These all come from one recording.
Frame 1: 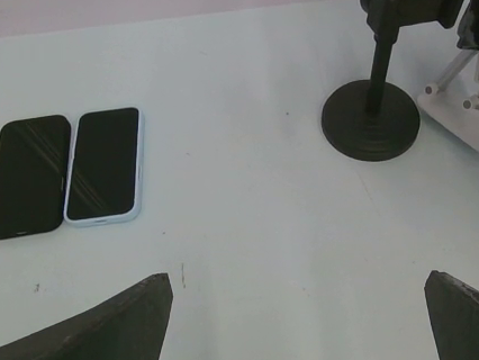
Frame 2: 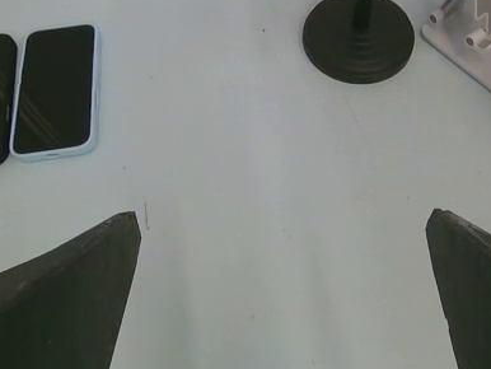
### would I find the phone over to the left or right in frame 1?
left

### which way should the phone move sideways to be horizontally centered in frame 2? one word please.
right

